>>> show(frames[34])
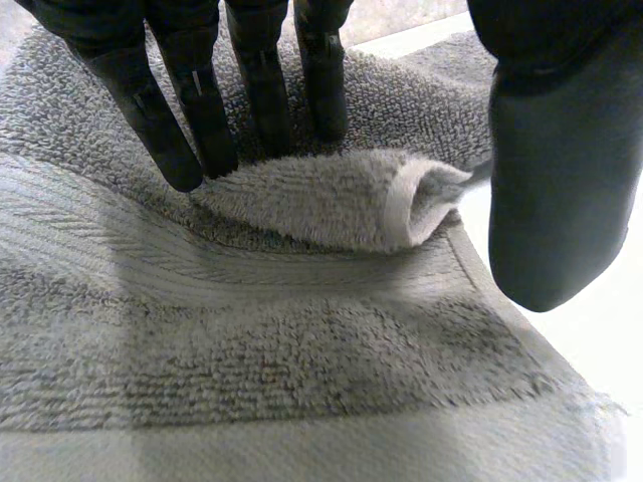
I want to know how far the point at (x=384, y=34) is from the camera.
76.7 centimeters
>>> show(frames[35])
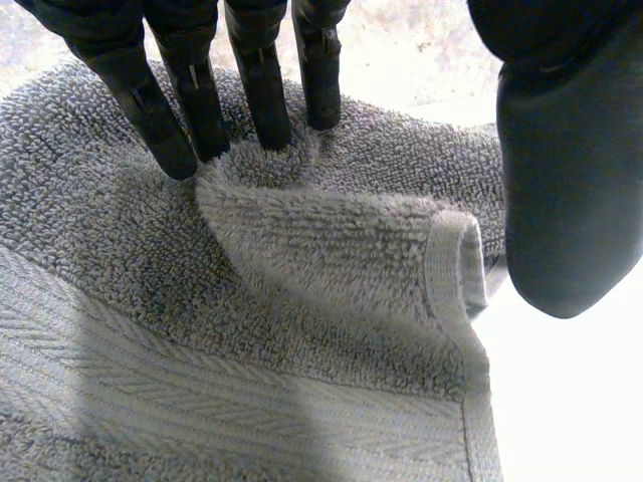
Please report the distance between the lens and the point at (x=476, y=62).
79.2 centimeters
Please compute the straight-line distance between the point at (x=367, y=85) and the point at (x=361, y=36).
8.0 centimeters
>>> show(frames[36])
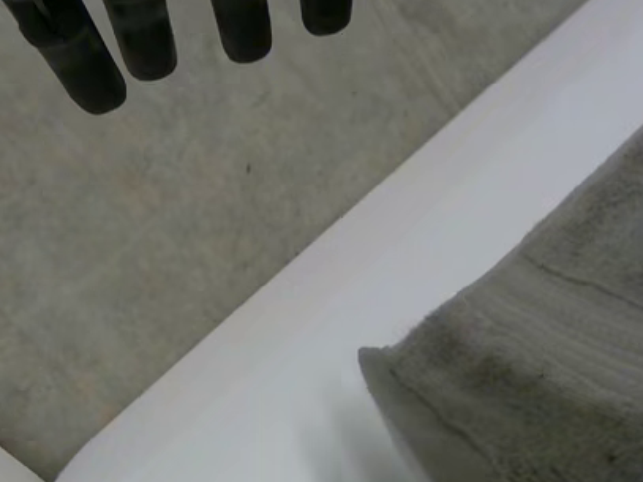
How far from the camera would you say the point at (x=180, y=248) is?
59.7 centimeters
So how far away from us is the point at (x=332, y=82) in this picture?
61.2 centimeters
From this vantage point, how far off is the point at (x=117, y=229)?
59.0 centimeters
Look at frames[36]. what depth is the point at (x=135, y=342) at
59.4 centimeters
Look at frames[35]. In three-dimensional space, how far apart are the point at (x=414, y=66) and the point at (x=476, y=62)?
15.7 centimeters
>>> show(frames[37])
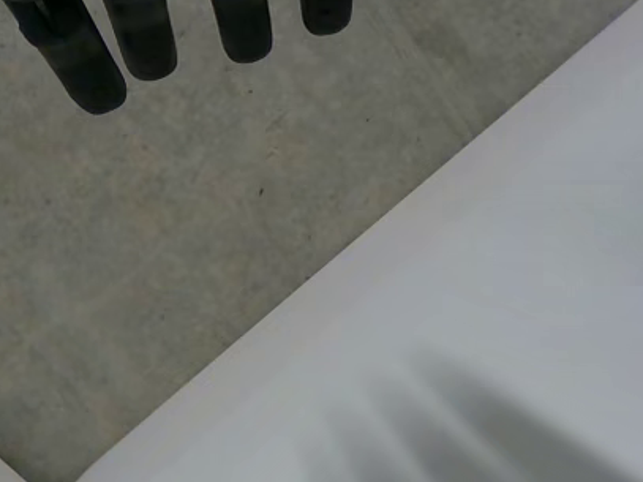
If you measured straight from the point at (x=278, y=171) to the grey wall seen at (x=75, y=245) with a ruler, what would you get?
20.7 centimeters
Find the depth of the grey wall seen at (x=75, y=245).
59.3 centimeters
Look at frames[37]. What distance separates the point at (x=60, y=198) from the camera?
58.6 centimeters
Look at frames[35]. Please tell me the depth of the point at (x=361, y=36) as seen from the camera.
66.8 centimeters
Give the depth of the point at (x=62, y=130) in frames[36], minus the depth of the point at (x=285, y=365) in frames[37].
11.1 centimeters
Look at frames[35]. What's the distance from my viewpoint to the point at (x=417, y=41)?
71.8 centimeters
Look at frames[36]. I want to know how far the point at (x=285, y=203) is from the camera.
60.8 centimeters
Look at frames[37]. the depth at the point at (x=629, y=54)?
52.8 centimeters
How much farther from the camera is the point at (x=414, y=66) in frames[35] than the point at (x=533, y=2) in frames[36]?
9.6 centimeters
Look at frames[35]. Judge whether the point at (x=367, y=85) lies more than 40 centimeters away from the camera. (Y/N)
Y
